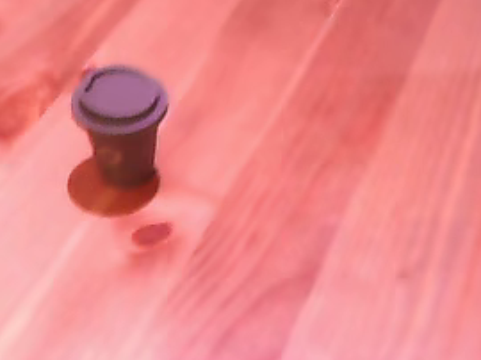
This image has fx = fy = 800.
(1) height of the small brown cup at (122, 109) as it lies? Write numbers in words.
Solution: four centimetres
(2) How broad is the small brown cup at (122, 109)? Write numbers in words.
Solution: three centimetres
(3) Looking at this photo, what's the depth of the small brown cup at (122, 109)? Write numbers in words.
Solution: thirty centimetres
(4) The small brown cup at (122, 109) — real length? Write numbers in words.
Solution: five centimetres
